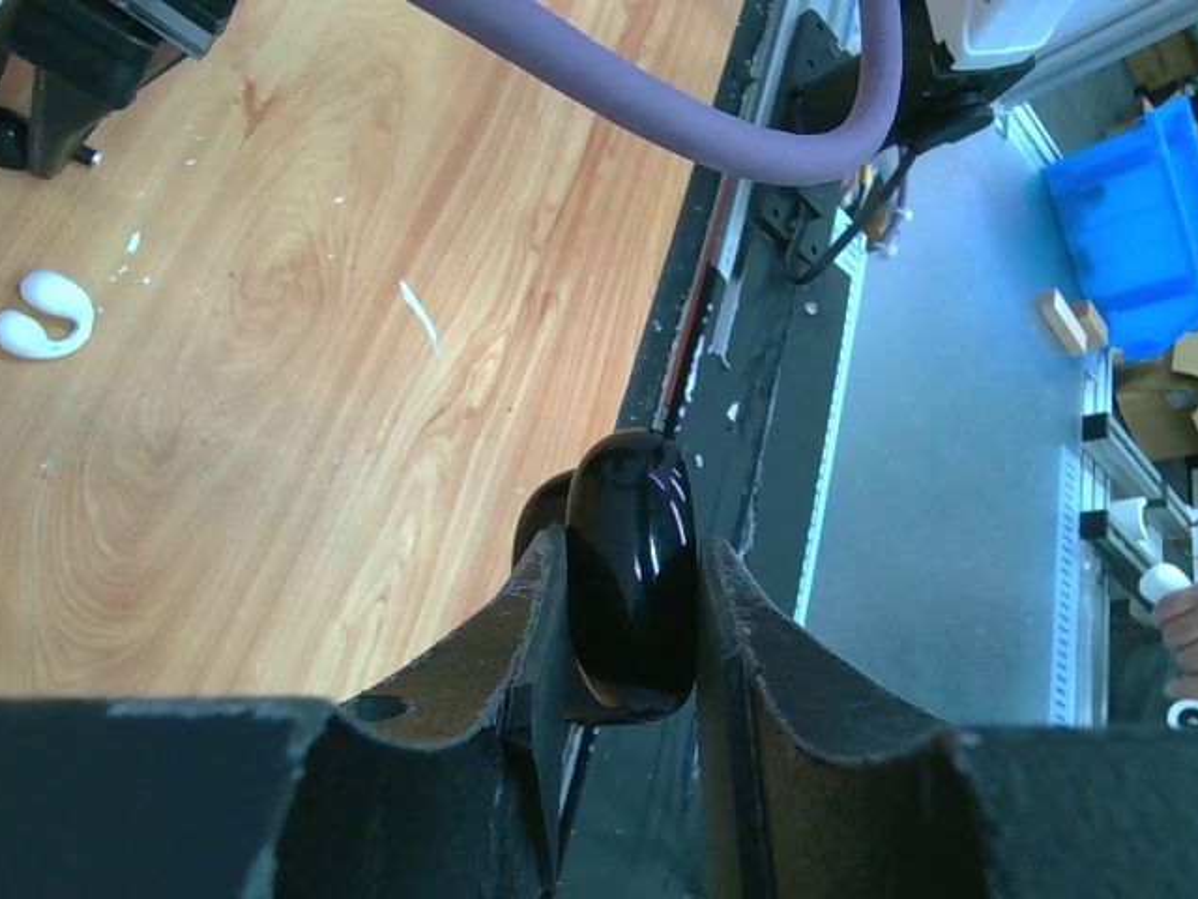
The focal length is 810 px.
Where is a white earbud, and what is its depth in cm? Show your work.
Pixel: (40, 315)
Endpoints: (20, 356), (74, 282)
Apparent size = sqrt((74 - 20)**2 + (356 - 282)**2) = 92 px
True size ~ 2.8 cm
Distance from the camera = focal length * true size / apparent size = 810 * 2.8 / 92 = 24.7 cm
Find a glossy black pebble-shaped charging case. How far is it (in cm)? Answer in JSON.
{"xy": [631, 572], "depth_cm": 13.6}
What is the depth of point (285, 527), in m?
0.29
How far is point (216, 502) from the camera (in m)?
0.28
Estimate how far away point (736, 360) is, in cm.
47.9
